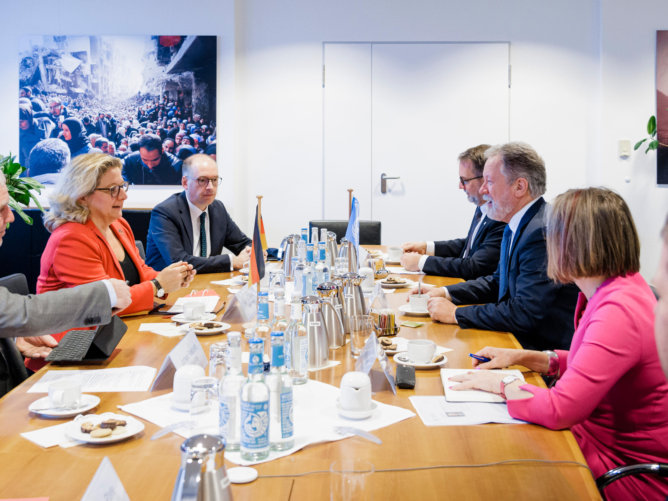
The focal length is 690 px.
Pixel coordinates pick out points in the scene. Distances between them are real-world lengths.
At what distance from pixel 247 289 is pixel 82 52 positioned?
467 cm

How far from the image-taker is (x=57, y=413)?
1.58 m

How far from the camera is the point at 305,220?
673 centimetres

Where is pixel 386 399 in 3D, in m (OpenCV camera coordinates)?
(0.13, 0.38, 1.76)

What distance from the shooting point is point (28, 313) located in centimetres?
190

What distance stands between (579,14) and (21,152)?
17.8ft

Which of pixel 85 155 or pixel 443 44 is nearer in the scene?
pixel 85 155

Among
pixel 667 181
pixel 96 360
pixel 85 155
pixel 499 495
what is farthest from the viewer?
pixel 667 181

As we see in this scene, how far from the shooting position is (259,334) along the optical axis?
188 centimetres

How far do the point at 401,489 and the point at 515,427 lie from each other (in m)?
0.43

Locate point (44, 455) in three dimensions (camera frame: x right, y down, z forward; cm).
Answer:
(-60, 42, 138)

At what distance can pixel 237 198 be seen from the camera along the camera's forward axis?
260 inches

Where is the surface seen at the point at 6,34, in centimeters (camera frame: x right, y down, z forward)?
(-313, -207, 642)

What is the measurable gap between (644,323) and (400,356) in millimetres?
712

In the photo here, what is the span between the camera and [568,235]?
181 centimetres

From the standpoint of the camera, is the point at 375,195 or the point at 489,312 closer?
the point at 489,312

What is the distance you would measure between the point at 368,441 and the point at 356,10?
573 centimetres

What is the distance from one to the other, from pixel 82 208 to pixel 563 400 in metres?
2.15

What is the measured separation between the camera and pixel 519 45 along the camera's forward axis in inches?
260

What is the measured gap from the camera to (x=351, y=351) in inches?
85.2

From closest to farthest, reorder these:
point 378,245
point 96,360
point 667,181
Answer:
point 96,360
point 378,245
point 667,181

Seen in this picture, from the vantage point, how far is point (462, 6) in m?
6.57

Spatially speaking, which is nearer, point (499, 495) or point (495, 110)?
point (499, 495)
